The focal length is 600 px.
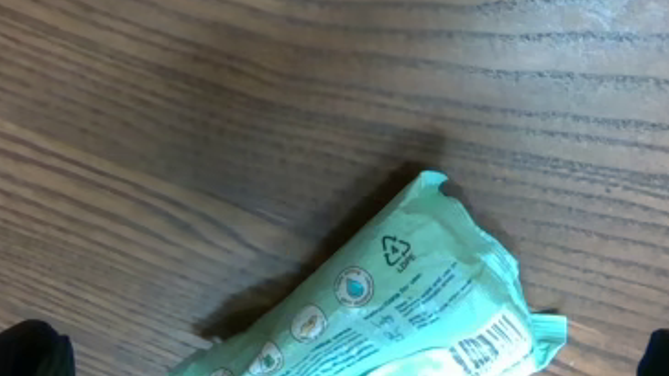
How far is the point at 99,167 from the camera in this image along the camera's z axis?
222mm

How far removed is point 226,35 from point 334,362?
0.116m

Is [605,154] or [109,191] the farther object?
[109,191]

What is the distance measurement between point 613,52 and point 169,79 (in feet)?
0.494

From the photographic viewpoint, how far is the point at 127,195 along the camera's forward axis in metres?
0.224

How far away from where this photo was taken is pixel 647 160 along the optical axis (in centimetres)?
19.6

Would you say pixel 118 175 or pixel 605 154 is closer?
pixel 605 154

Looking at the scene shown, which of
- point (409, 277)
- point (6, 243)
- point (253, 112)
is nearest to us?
point (409, 277)

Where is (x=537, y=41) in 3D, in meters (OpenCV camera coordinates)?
(0.067, -0.048, 0.191)

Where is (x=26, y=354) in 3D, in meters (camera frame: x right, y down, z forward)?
(-0.045, 0.024, 0.089)

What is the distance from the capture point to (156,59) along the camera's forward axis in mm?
208

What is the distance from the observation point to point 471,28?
0.192 m

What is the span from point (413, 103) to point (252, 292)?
0.093m

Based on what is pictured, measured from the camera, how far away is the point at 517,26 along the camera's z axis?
0.190 m

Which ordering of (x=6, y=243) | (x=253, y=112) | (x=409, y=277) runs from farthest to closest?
(x=6, y=243)
(x=253, y=112)
(x=409, y=277)

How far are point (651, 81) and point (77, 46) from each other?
7.75 inches

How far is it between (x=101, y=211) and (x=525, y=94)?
6.27 inches

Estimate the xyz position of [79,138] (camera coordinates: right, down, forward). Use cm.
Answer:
(-9.3, -1.8, 22.0)

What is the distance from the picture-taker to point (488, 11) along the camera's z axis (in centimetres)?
19.0

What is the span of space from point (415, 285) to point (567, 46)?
92 mm

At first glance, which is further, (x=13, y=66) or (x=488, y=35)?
(x=13, y=66)

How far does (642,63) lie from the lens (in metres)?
0.188

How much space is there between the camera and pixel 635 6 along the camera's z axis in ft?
0.603
